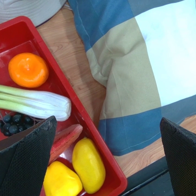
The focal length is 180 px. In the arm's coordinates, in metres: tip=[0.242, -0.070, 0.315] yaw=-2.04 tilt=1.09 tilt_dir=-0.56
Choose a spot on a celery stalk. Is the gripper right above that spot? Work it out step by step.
Celery stalk: pixel (5, 96)
Where the gripper would land: (91, 130)
Gap right in the picture ≈ -0.187 m
Gap up in the picture ≈ 0.072 m
Picture right, in the arm's axes = (cos(yaw), sin(yaw)) = (cos(-2.04), sin(-2.04)) = (-0.452, -0.892)
Picture up, in the arm's axes = (-sin(yaw), cos(yaw)) = (0.892, -0.452)
Move = gap right * picture right + gap up * picture up = -0.187 * (-0.452, -0.892) + 0.072 * (0.892, -0.452) = (0.149, 0.134) m
New position = tip + move = (0.242, -0.070) + (0.149, 0.134) = (0.391, 0.064) m
Distance to move = sqrt(0.149^2 + 0.134^2) = 0.200 m
Lined up (within 0.02 m)? 0.200 >= 0.02, so no
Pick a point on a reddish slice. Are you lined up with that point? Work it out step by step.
Reddish slice: pixel (65, 138)
Where the gripper would land: (91, 130)
Gap right in the picture ≈ -0.054 m
Gap up in the picture ≈ -0.017 m
Picture right, in the arm's axes = (cos(yaw), sin(yaw)) = (cos(-2.04), sin(-2.04)) = (-0.452, -0.892)
Picture up, in the arm's axes = (-sin(yaw), cos(yaw)) = (0.892, -0.452)
Move = gap right * picture right + gap up * picture up = -0.054 * (-0.452, -0.892) + (-0.017) * (0.892, -0.452) = (0.009, 0.056) m
New position = tip + move = (0.242, -0.070) + (0.009, 0.056) = (0.251, -0.014) m
Distance to move = sqrt(0.009^2 + 0.056^2) = 0.057 m
Lined up (within 0.02 m)? 0.057 >= 0.02, so no
